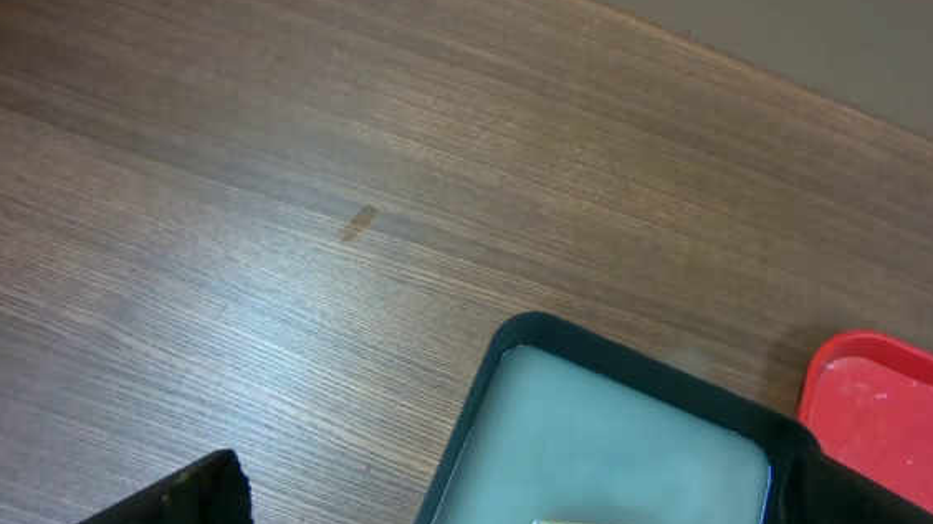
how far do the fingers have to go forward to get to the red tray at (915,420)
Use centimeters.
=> Still 19.5 centimeters.
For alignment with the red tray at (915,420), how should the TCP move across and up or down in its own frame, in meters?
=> Move the gripper 0.252 meters right and 0.150 meters down.
